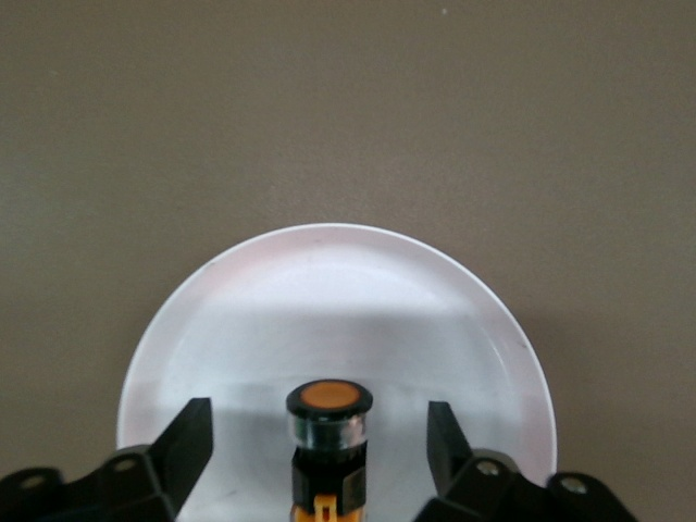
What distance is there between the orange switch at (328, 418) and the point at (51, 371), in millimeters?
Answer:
148 mm
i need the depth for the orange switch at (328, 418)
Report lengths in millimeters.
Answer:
159 mm
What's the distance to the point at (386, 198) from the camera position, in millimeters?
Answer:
195 mm
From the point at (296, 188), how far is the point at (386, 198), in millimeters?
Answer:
43 mm
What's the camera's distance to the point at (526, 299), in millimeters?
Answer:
190 mm
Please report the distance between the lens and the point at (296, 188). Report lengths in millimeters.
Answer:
198 mm
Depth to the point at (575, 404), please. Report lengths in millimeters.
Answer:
188 mm
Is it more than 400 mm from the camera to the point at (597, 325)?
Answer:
Nope
